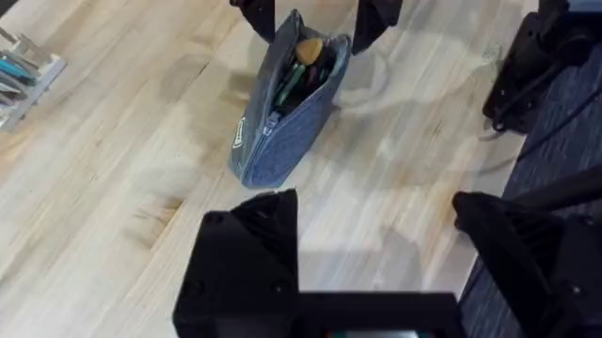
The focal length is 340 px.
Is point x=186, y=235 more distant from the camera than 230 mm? yes
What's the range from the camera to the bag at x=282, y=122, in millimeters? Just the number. 379
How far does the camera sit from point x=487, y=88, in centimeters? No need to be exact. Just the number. 50
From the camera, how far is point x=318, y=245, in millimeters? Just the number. 430
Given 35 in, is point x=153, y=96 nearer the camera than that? yes
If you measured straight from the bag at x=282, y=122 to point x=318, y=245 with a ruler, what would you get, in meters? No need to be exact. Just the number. 0.16
